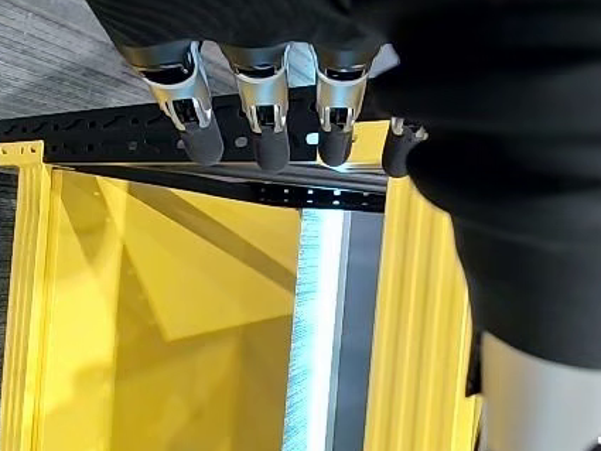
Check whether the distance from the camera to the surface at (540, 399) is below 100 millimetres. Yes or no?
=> Yes
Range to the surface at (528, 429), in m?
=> Roughly 0.068 metres
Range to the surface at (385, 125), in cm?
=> Roughly 22.1 centimetres
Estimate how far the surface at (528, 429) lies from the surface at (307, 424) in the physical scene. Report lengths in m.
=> Roughly 1.022 metres
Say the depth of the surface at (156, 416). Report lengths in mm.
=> Roughly 496 millimetres
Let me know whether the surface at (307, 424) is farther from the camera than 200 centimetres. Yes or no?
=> No
